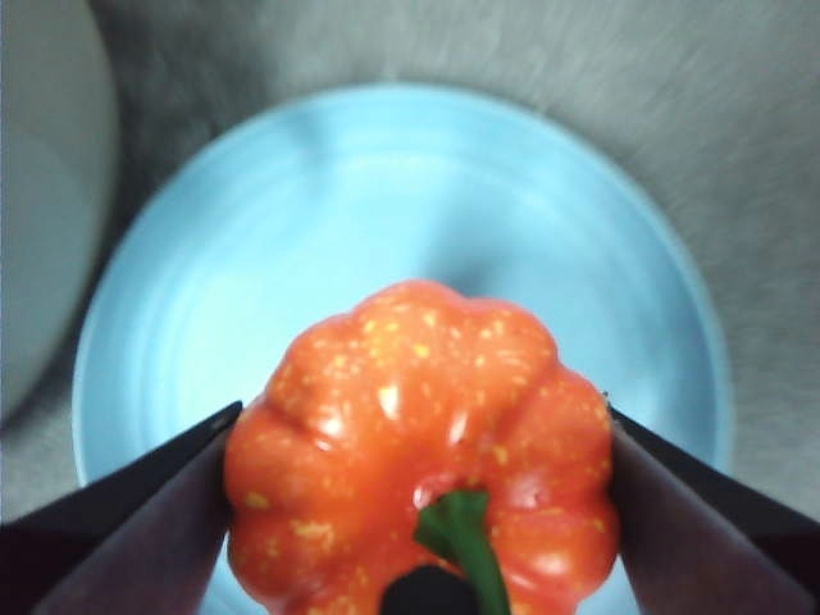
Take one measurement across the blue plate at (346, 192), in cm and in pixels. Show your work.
Physical span ≈ 18.8 cm
Opposite edges: (98, 287), (695, 274)
Span in pixels = √((695 − 98)² + (287 − 274)²) = 597 px
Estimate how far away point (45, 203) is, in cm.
15.4
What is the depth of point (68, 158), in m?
0.161
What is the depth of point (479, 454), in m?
0.097
